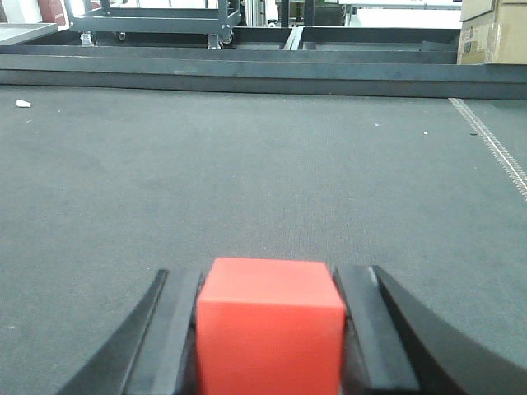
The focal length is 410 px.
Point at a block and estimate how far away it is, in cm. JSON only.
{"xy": [269, 316], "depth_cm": 8.8}
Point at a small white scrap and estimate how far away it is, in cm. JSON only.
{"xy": [20, 103], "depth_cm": 94.6}
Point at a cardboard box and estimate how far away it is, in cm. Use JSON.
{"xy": [492, 37], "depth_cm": 86.1}
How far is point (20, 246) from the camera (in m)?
0.51
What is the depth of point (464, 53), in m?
1.01
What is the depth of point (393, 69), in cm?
91.6
